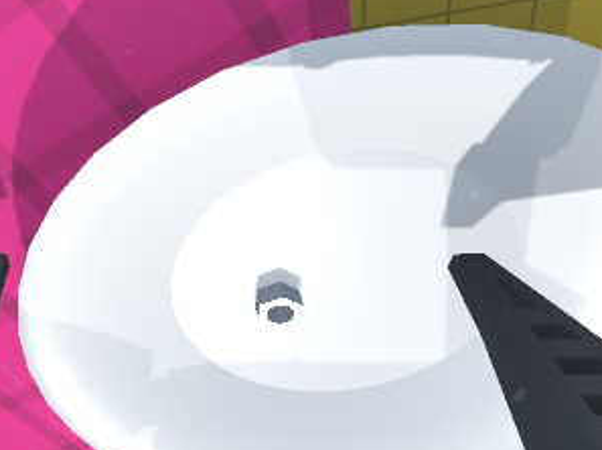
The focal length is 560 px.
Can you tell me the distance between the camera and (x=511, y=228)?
0.434 ft

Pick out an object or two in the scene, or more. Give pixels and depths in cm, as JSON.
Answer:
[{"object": "plate", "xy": [367, 254], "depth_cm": 13.1}, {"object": "nut", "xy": [280, 313], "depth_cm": 13.6}]

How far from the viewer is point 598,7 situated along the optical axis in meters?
0.106

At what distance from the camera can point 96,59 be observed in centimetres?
9.4

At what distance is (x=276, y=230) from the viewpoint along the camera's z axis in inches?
4.81

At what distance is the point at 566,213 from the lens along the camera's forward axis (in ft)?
0.410

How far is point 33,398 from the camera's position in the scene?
6.12 inches

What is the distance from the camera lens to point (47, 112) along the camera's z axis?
99mm
